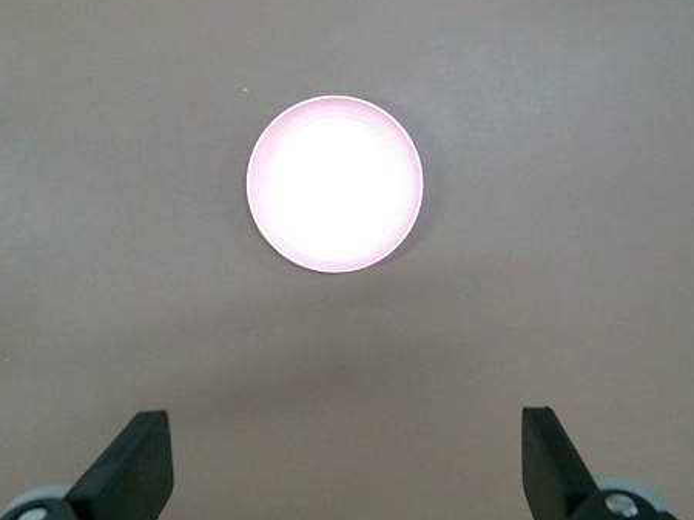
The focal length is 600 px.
the pink plate span across: 19.6 centimeters
